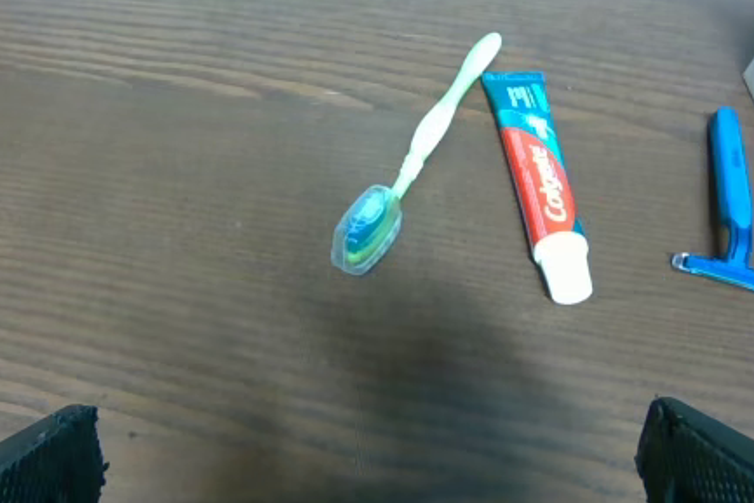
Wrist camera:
tool tip to the toothbrush at pixel <368, 228>:
14.3 centimeters.
fingers to the blue Gillette razor at pixel <728, 268> forward along the gripper's axis:
13.4 centimeters.
